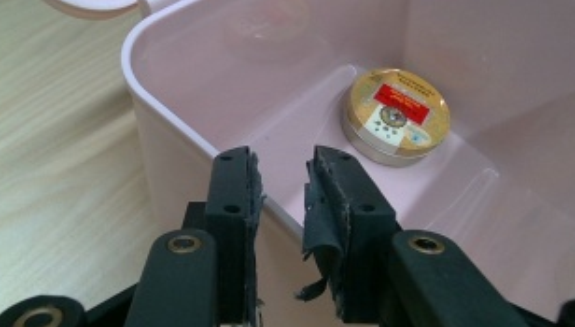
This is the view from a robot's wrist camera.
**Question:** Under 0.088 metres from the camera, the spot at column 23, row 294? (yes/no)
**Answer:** no

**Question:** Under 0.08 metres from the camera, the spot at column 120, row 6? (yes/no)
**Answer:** no

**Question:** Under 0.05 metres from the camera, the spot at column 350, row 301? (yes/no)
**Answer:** no

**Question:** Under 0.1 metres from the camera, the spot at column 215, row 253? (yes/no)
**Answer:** yes

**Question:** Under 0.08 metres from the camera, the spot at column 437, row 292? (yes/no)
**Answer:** yes

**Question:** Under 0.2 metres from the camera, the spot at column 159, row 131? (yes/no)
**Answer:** yes

